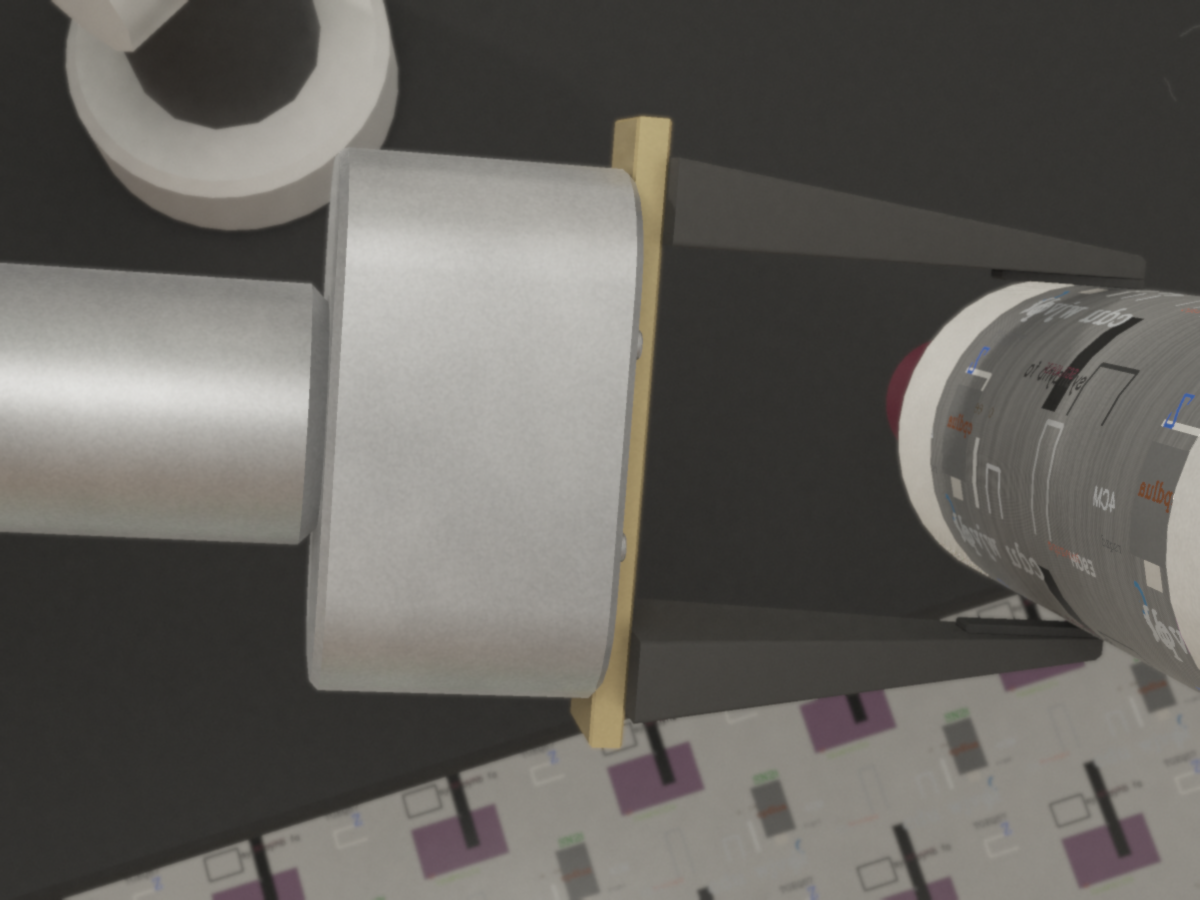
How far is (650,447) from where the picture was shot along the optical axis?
61.2 cm

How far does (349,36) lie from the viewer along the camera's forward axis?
2.008ft

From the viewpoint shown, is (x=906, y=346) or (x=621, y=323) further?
(x=906, y=346)

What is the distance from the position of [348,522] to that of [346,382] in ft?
0.074

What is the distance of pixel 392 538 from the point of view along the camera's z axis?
0.304 metres

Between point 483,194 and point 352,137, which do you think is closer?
point 483,194

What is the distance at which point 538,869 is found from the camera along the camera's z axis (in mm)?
1429

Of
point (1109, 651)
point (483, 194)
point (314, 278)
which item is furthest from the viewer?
point (1109, 651)

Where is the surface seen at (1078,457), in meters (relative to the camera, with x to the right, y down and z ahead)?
(0.076, 0.001, 0.301)

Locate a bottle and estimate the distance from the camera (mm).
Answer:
[1067,457], 305 mm

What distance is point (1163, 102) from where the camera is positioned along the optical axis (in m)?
0.645

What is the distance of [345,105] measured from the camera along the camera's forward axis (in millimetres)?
605

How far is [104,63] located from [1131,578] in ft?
1.405

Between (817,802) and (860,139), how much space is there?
2.913ft

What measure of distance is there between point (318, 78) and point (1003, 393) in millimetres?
334

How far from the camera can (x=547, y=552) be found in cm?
30.9

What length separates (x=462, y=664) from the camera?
31.2 cm

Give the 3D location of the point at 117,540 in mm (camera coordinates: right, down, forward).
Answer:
(-153, 29, 603)
